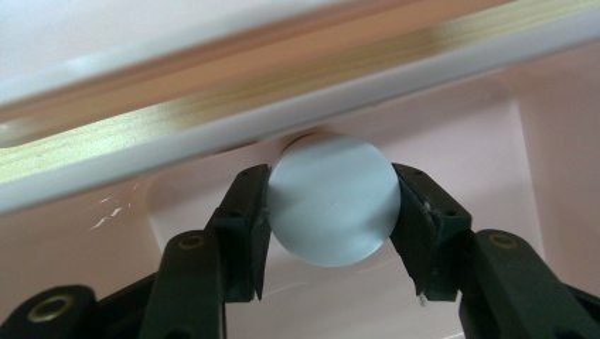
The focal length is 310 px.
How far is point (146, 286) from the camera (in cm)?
6.6
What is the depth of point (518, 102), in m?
0.160
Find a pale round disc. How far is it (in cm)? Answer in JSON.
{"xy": [334, 187], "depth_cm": 8.5}
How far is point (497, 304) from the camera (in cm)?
5.5
